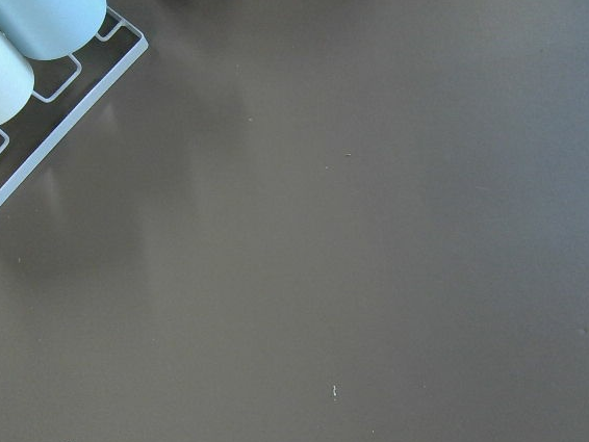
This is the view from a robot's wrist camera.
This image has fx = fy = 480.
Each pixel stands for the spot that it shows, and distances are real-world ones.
How much distance lies between pixel column 96, row 118 and pixel column 546, row 419, point to point?
Answer: 433 mm
What is the depth value of pixel column 417, row 37?
Answer: 424 mm
Work out how far pixel column 96, row 118 is from the camera's viewpoint.
Answer: 413 mm
What distance is there between pixel column 365, row 192 and pixel column 203, row 254?
Answer: 141 mm
Guess how far pixel column 546, row 419 is from the lens.
Answer: 360 mm
What's the distance to pixel column 203, row 254 from the camera position?
Answer: 389 mm
